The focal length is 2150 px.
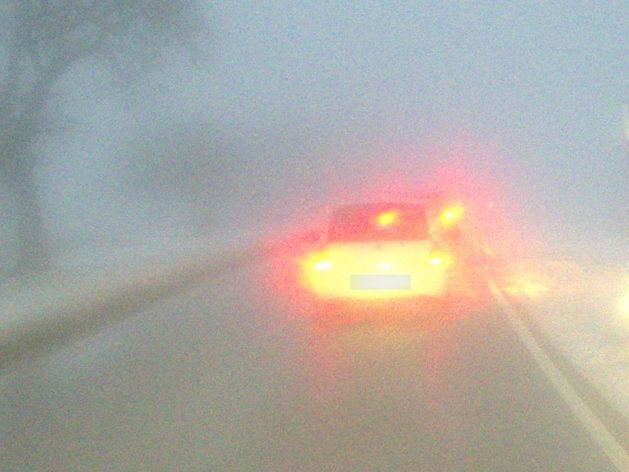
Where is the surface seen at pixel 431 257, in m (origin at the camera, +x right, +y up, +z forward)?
(1.31, -0.25, 24.01)

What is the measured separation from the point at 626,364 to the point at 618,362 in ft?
0.50

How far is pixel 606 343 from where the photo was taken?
67.8ft

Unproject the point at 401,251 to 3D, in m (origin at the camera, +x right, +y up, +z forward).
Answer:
(0.98, -0.17, 24.03)

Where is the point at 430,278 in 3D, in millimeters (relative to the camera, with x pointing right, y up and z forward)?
(1287, -475, 24000)

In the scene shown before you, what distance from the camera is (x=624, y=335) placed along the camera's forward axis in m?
18.8

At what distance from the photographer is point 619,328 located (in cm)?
1877

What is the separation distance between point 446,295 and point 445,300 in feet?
0.34

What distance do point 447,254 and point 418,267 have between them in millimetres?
349

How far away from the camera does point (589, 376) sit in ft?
59.4

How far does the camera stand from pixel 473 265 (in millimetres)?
24093

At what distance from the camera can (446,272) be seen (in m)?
23.9

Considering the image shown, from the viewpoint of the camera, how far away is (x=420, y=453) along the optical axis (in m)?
12.8

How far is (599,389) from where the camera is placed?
1647 cm

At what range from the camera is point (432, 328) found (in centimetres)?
2403
